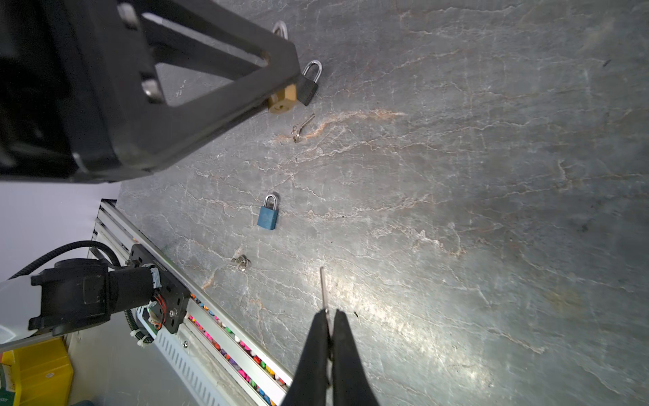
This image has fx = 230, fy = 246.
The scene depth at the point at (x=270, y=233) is 302 millimeters.
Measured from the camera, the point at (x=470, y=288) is 192 millimeters away.
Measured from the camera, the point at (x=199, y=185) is 387 millimeters away.
